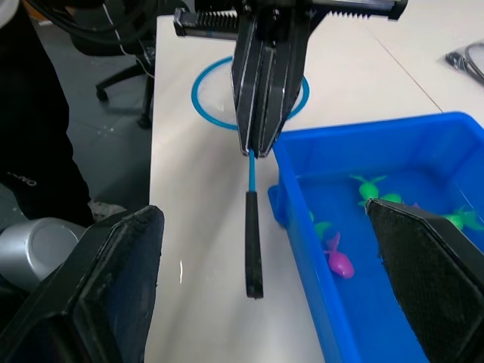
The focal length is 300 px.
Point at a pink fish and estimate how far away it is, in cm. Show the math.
Location: (340, 265)
Edge pixels: (330, 239), (345, 277)
Span in the image = √((345 - 330)² + (277 - 239)²) = 41 px
Actual span ≈ 3.4 cm
Depth = focal length × actual span / span in the image = 300 × 3.4 / 41 = 24.9 cm
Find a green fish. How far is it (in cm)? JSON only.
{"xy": [368, 190], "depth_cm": 29.1}
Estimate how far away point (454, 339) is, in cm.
6.1
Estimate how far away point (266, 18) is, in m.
0.14
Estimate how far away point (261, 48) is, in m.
0.14
